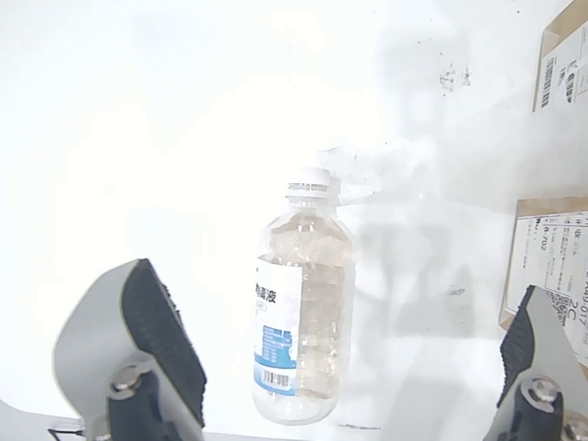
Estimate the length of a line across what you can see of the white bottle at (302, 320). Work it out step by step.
Real size ≈ 18.2 cm
Edges: (300, 424), (307, 167)
Apparent size = √((307 − 300)² + (424 − 167)²) = 257 px
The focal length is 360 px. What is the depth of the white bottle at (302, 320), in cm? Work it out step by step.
Distance = focal length × real size ÷ apparent size = 360 × 18.2 ÷ 257 = 25.5 cm
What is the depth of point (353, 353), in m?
0.311
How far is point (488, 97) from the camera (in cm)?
27.6
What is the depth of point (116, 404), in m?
0.074
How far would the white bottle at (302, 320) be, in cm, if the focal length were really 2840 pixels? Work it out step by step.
Distance = focal length × real size ÷ apparent size = 2840 × 18.2 ÷ 257 = 201.1 cm
